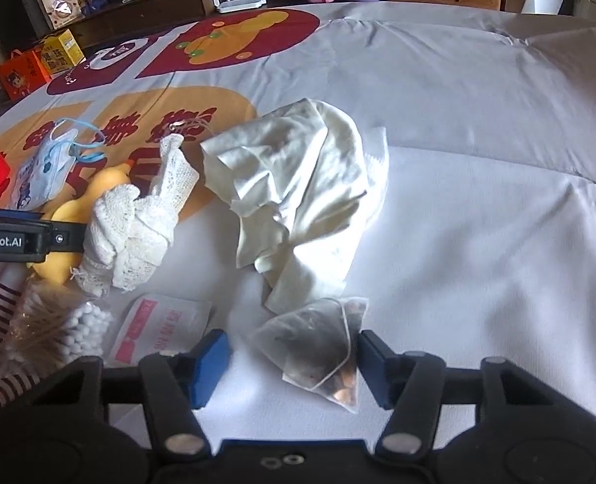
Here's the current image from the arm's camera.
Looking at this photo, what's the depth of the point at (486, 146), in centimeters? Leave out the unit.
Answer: 24.2
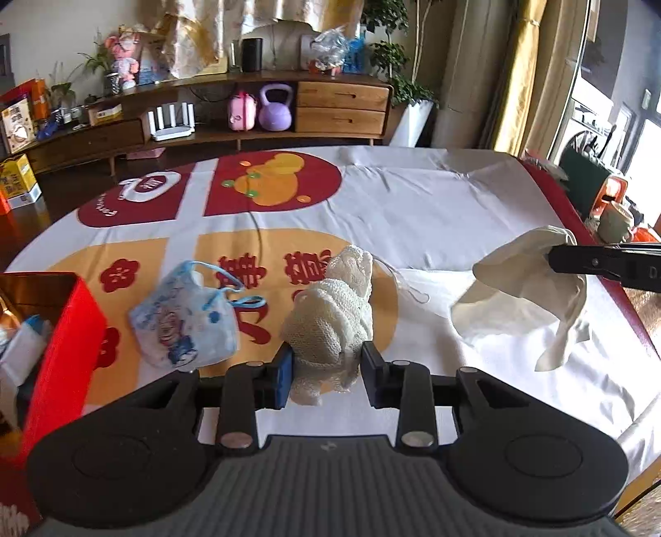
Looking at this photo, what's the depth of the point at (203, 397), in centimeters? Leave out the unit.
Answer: 8.3
